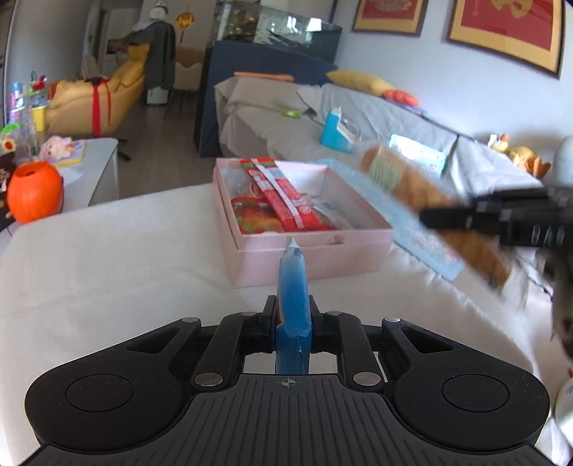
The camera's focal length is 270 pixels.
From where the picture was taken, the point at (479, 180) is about 0.839 metres away.
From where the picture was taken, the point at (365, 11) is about 1.437 metres away.
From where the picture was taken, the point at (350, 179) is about 0.847 metres away.
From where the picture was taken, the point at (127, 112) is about 1.475 metres away.
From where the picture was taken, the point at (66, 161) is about 0.644 metres away.
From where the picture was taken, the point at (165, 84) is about 1.476 metres away.
